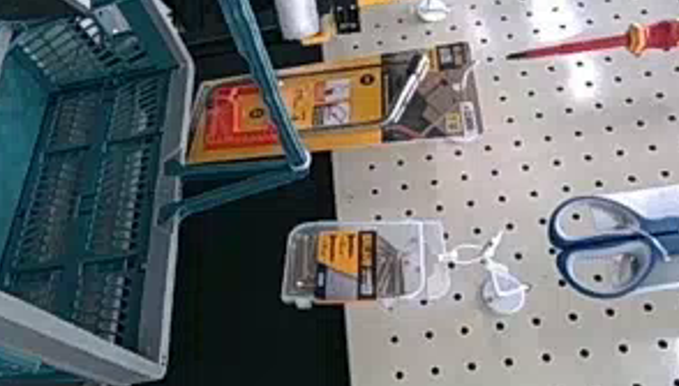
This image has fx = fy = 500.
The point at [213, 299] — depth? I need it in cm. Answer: 51.2
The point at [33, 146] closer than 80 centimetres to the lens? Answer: Yep.
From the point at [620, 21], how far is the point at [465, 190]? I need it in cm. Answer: 27.1
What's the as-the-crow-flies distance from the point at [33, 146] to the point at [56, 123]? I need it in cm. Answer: 3.0
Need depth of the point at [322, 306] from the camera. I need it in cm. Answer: 48.2
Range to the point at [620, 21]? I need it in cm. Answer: 54.9
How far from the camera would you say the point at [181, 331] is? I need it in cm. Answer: 50.2
